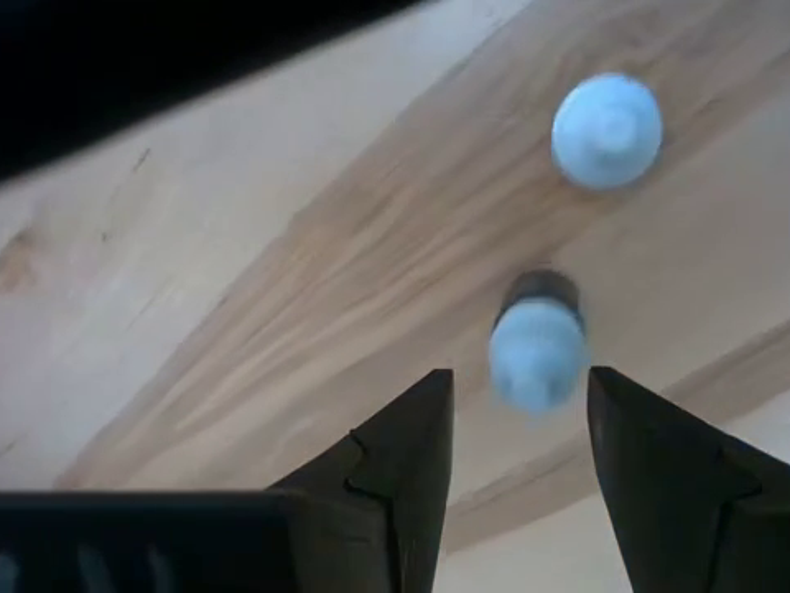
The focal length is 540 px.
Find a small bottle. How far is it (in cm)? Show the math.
Position in the image: (535, 351)
Endpoints: (495, 324), (588, 359)
Span in the image = sqrt((588 - 495)^2 + (359 - 324)^2) = 99 px
Actual span: about 2.1 cm
Depth = focal length * actual span / span in the image = 540 * 2.1 / 99 = 11.5 cm
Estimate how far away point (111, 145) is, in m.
0.145
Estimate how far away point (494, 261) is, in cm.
13.1
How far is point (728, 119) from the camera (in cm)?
11.1
